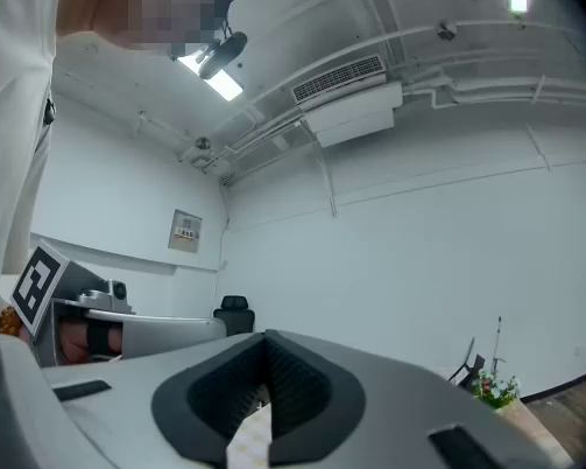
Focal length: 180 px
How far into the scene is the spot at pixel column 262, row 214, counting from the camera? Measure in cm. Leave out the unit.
242.3
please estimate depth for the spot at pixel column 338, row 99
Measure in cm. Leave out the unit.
143.2
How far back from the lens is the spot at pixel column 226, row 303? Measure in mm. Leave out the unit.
2013
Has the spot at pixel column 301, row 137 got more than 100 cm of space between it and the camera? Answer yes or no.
yes
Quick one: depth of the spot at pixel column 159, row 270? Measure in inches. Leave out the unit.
70.1
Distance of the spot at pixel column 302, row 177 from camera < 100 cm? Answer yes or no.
no
